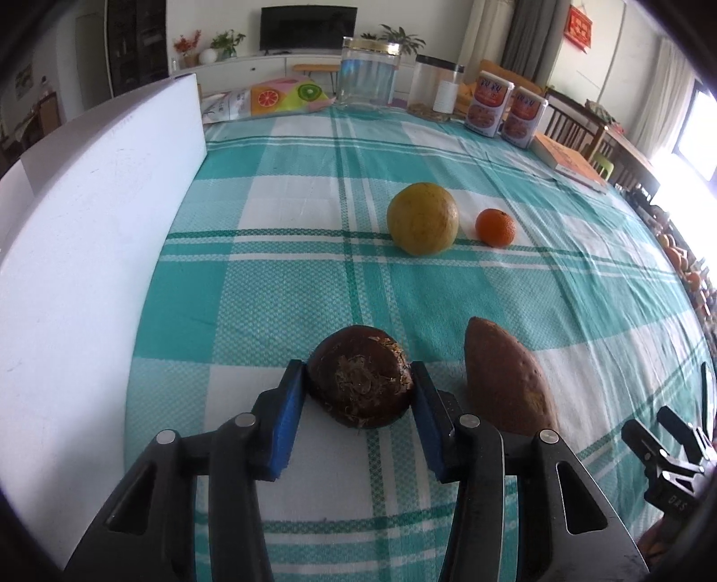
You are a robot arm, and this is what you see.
9.3 cm: is the yellow-green citrus located at (422, 218) farther than that from the camera? Answer yes or no.
Yes
For the fruit-print bag located at (287, 96) and the reddish sweet potato located at (506, 376), which is farther from the camera?
The fruit-print bag lies farther out.
How far back from the lens is the small orange mandarin located at (495, 227)?
Depth: 19.3 cm.
Depth-wise, which is further back, the dark brown round fruit located at (360, 376) or the book located at (569, 161)?
I think the book.
Is the spot at pixel (250, 164) more in the foreground than the spot at pixel (377, 365)? Answer yes or no.
No
Order the spot at pixel (305, 197) and the spot at pixel (152, 137) by distance to the camera: which is closest?
The spot at pixel (152, 137) is nearer the lens.
depth from camera for the spot at pixel (355, 69)
The depth is 30.9 cm.
Can you tell me which is farther away, the spot at pixel (442, 177) or the spot at pixel (197, 383)?
The spot at pixel (442, 177) sits farther back.
